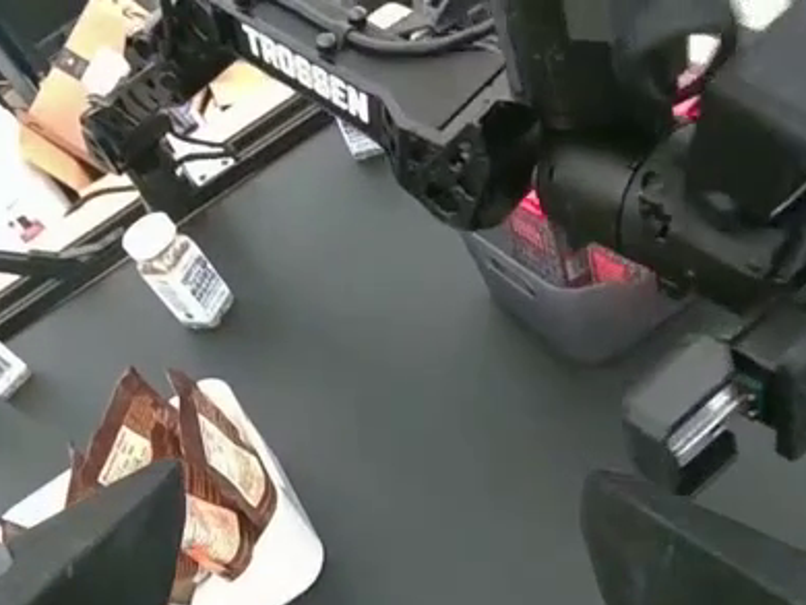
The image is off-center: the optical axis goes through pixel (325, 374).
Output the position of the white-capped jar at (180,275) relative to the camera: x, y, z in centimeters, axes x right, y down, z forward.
(-12.6, -8.5, 57.3)
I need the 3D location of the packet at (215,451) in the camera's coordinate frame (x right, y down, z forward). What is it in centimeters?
(-6.4, 4.3, 38.2)
